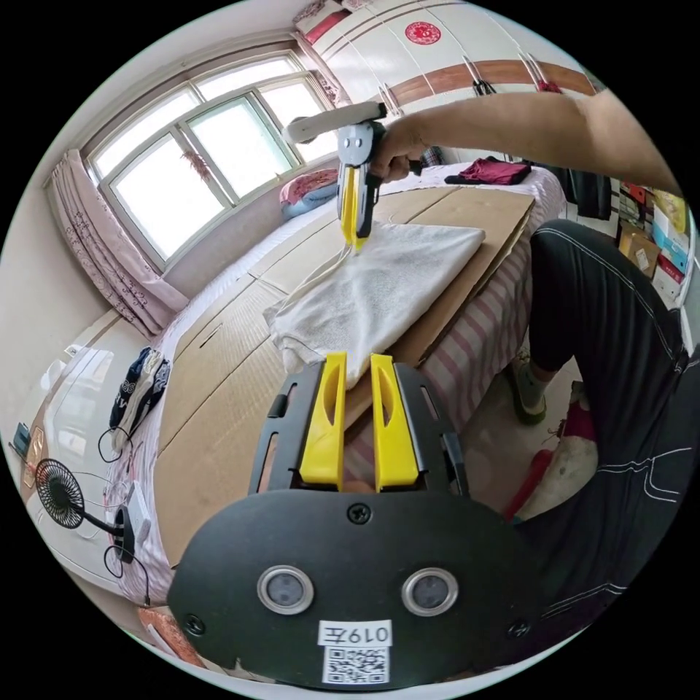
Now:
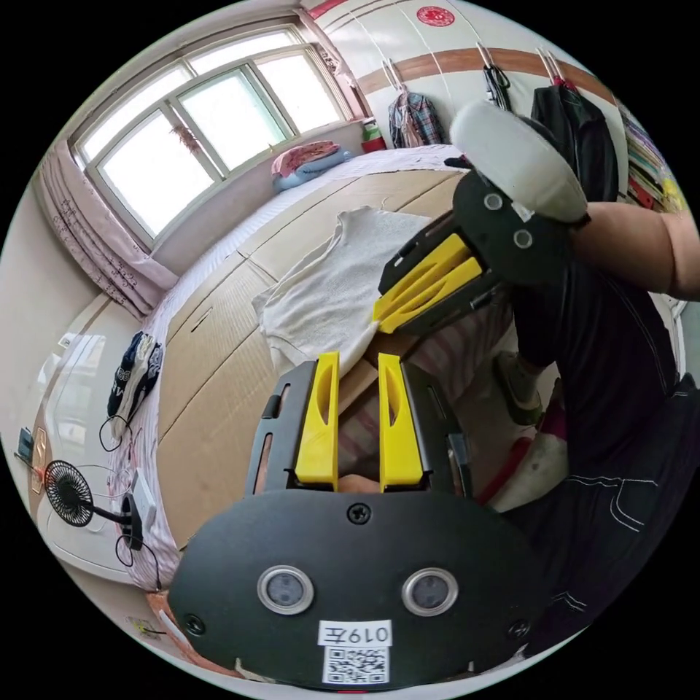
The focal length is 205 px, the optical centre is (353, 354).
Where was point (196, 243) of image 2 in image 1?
[207, 267]
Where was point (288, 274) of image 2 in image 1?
[301, 284]
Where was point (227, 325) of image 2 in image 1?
[237, 338]
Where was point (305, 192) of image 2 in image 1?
[312, 217]
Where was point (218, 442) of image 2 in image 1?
[221, 452]
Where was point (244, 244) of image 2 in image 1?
[255, 266]
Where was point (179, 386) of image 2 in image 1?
[185, 399]
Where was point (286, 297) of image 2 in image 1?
[299, 304]
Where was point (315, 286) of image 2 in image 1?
[328, 292]
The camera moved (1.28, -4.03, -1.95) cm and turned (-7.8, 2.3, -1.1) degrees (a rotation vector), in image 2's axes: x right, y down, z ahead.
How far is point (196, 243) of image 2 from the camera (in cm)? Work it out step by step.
In image 1: (207, 267)
Lens distortion: too large to triangulate
Depth ≈ 172.2 cm
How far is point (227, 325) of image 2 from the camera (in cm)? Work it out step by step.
In image 1: (237, 338)
Lens distortion: too large to triangulate
Depth ≈ 53.1 cm
